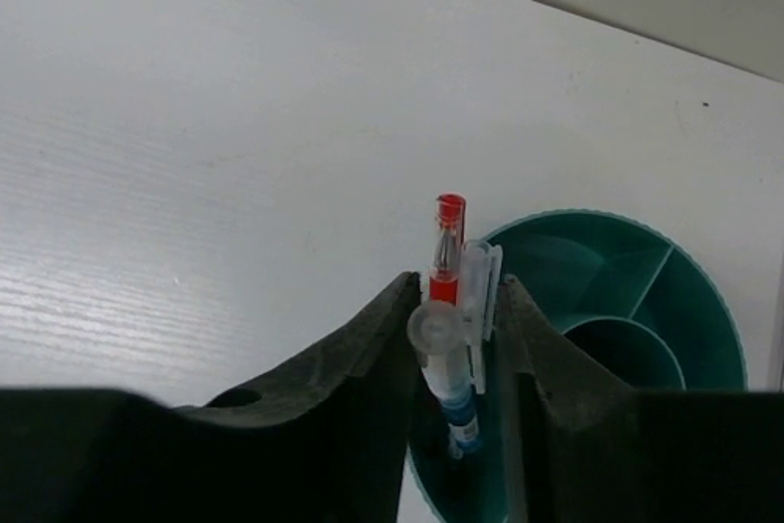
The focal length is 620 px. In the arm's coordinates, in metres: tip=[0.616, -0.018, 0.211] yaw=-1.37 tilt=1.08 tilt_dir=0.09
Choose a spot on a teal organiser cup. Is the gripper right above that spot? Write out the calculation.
Teal organiser cup: at (614, 284)
Spot straight below the gripper: (399, 310)
Offset right in the picture: about 0.096 m
Offset up in the picture: about 0.012 m
Picture right, in the arm's axes = (cos(yaw), sin(yaw)) = (cos(-1.37), sin(-1.37)) = (0.199, -0.980)
Picture up, in the arm's axes = (-sin(yaw), cos(yaw)) = (0.980, 0.199)
Move = offset right * picture right + offset up * picture up = 0.096 * (0.199, -0.980) + 0.012 * (0.980, 0.199) = (0.031, -0.092) m
Target = tip + move = (0.616, -0.018) + (0.031, -0.092) = (0.647, -0.110) m
Distance to move = sqrt(0.031^2 + (-0.092)^2) = 0.097 m
Lined up (within 0.02 m)? 0.097 >= 0.02, so no
